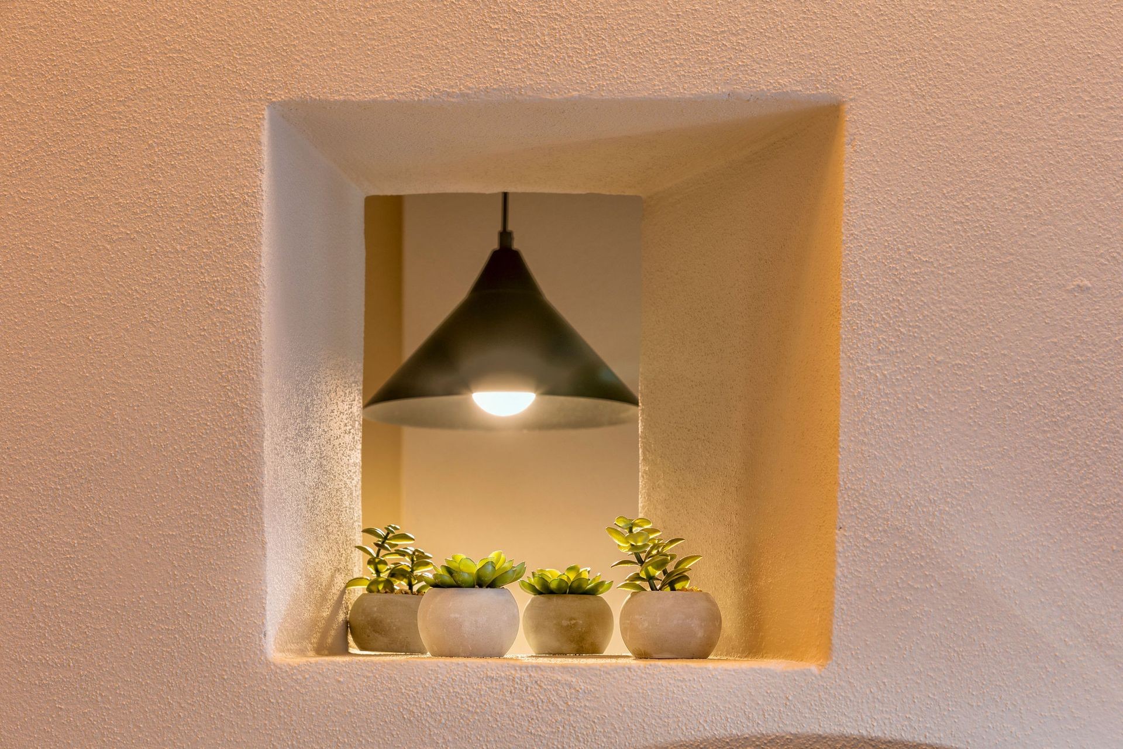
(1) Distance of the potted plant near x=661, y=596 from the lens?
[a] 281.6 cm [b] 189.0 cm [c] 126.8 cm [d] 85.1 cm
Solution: c
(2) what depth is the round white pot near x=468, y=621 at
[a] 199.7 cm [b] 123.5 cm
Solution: b
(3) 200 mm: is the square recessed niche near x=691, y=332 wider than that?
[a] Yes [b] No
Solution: a
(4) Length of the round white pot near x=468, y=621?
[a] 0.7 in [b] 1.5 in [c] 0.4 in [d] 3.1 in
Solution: d
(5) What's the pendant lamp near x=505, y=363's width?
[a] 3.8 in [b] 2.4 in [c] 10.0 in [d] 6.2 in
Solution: c
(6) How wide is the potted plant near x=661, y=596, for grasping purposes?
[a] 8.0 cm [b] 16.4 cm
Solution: a
